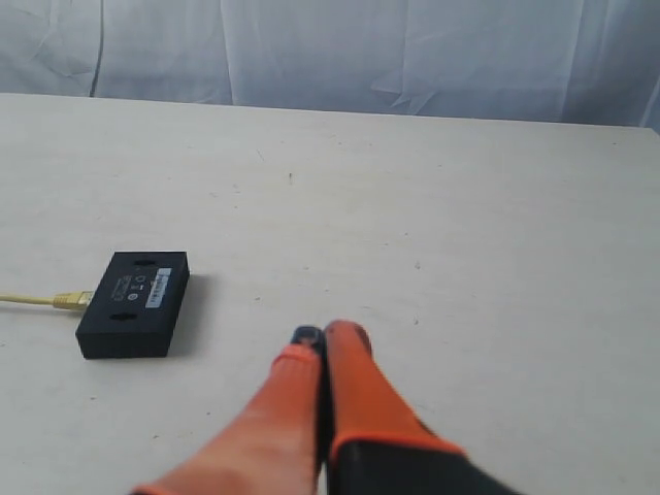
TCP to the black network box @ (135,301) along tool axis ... 19.7 centimetres
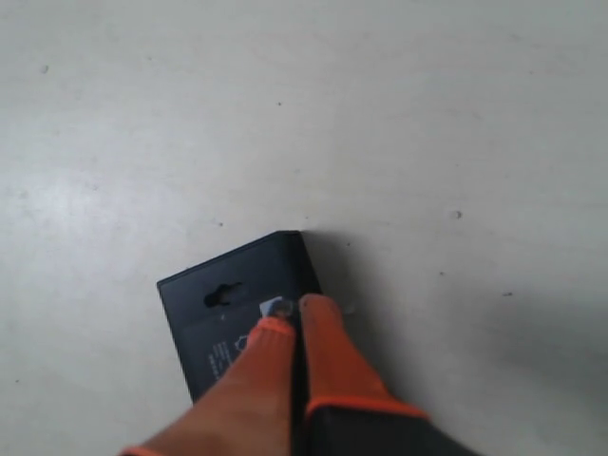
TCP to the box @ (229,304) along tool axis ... 3.9 centimetres
